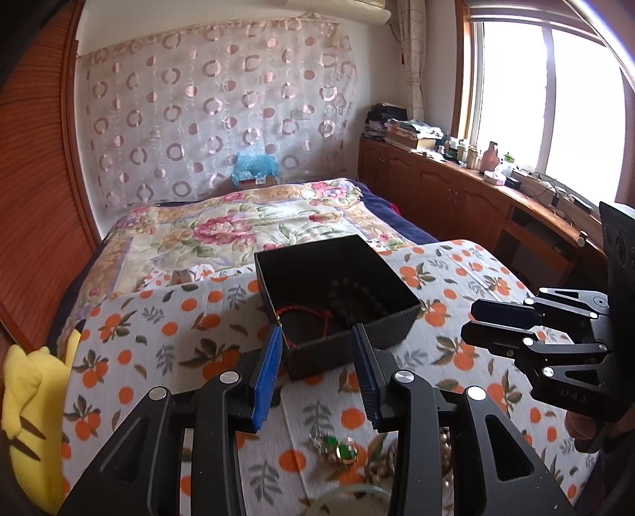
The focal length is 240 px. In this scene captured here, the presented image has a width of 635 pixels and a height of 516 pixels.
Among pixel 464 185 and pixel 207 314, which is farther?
pixel 464 185

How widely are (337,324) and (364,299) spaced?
0.04 m

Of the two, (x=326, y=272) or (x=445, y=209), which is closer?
(x=326, y=272)

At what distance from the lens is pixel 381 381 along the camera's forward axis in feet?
0.25

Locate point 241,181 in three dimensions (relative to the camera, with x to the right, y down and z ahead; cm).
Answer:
(-57.6, -67.6, 172.7)

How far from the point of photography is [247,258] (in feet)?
2.68

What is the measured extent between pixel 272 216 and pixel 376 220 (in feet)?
1.60

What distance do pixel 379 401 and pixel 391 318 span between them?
13.4 cm

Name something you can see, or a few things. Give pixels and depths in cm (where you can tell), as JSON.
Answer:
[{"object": "black box", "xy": [413, 310], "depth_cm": 20.3}, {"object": "red cord bracelet", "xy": [306, 324]}, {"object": "green brooch", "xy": [337, 447], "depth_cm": 14.7}, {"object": "dark bead string", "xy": [357, 296]}]

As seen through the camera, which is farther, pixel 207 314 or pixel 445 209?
pixel 445 209

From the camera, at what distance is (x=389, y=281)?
0.25m

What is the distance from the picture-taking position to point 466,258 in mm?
369

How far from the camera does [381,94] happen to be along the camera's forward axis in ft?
5.87

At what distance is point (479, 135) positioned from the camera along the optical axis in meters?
1.44

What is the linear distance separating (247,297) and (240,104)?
186.7 centimetres

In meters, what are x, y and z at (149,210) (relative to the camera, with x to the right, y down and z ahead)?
(-0.904, -0.323, 1.063)

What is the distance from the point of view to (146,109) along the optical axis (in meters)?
1.19

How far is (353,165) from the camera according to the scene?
2142mm
